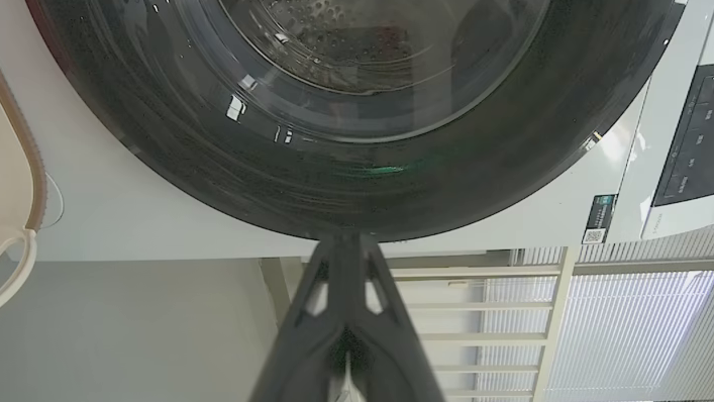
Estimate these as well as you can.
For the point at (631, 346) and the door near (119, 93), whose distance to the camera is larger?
The point at (631, 346).
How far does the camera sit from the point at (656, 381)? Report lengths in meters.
~2.171 m.
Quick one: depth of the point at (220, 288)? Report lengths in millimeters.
~1256 mm.
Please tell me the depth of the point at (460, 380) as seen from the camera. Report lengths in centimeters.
~202.7 cm.
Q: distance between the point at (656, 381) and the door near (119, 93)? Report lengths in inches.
~98.4 in.
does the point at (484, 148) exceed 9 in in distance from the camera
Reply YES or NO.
YES.
